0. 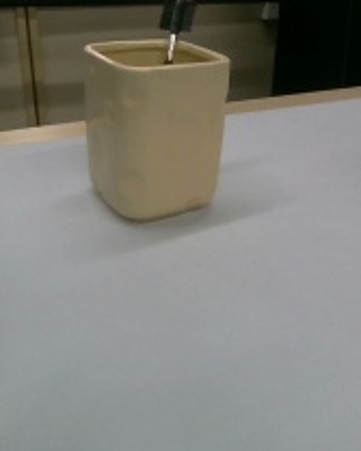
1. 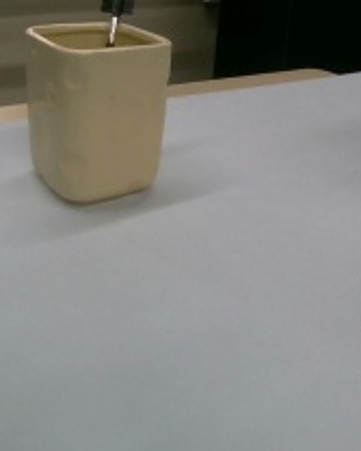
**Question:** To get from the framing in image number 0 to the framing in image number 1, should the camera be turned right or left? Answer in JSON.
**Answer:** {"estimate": "right"}

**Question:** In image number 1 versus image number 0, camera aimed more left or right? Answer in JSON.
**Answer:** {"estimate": "right"}

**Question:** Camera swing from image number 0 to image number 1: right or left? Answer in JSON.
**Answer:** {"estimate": "right"}

